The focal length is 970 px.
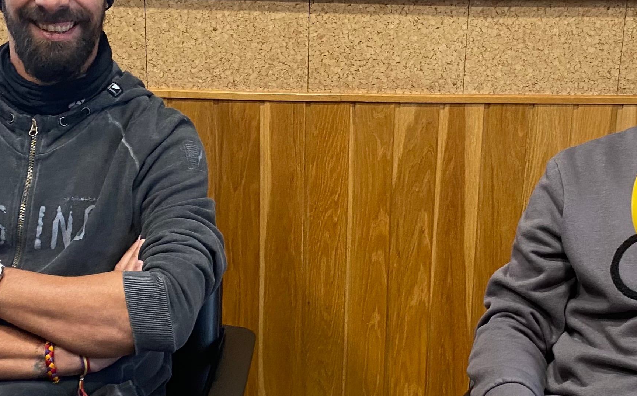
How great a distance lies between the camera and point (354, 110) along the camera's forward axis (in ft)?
7.77

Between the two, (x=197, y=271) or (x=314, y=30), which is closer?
(x=197, y=271)

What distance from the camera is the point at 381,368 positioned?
2.54 m

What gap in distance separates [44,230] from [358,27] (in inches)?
36.8

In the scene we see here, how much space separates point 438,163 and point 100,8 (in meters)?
0.91

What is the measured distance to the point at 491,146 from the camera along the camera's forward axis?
2.39m

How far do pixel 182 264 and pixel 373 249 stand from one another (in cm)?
91

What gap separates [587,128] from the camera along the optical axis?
238cm

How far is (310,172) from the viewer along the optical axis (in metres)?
2.40

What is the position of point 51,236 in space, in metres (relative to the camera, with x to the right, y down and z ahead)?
(-0.48, 0.07, 1.78)

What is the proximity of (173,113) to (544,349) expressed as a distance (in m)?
0.83

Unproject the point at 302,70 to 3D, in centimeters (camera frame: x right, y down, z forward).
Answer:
(-4, -30, 236)

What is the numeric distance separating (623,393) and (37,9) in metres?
1.26

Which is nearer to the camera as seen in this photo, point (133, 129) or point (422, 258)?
point (133, 129)

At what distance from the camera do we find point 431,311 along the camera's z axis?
2.50 meters

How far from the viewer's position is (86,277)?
1585mm

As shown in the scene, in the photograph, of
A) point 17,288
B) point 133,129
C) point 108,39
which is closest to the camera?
point 17,288

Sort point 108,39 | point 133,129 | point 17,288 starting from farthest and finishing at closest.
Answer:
point 108,39, point 133,129, point 17,288

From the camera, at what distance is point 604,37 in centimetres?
235

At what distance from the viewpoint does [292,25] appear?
7.66ft

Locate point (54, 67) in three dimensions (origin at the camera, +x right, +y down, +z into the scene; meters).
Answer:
(-0.49, -0.24, 1.87)

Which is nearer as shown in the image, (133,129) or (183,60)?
(133,129)

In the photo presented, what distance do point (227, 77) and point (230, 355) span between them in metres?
0.88
